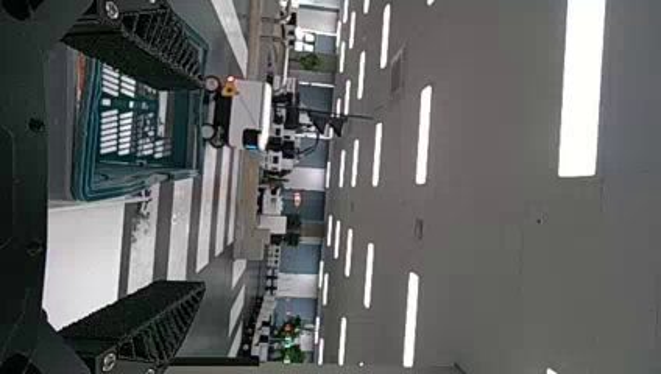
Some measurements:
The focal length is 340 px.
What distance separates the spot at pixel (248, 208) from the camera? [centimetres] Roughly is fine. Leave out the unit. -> 714
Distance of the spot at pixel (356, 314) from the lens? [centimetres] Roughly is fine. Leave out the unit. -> 750
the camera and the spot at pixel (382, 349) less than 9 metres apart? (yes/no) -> yes
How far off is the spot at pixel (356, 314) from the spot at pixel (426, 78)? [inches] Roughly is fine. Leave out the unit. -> 207
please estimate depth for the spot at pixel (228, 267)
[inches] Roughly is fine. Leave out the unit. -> 234
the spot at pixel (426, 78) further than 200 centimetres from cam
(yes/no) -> yes
